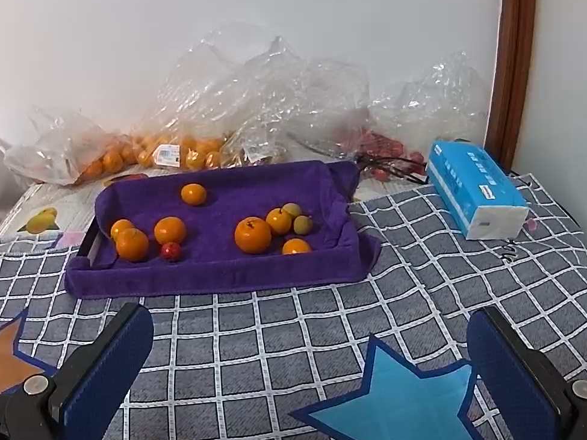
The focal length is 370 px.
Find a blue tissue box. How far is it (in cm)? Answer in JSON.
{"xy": [478, 194], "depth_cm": 41.8}
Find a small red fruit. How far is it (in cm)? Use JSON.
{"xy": [171, 251], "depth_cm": 41.1}
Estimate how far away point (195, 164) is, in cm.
59.2
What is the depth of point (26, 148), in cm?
43.6
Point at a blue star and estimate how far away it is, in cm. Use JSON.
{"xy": [409, 425], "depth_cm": 25.1}
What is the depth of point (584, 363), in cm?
26.3
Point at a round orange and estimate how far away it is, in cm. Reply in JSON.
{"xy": [251, 235], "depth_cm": 41.4}
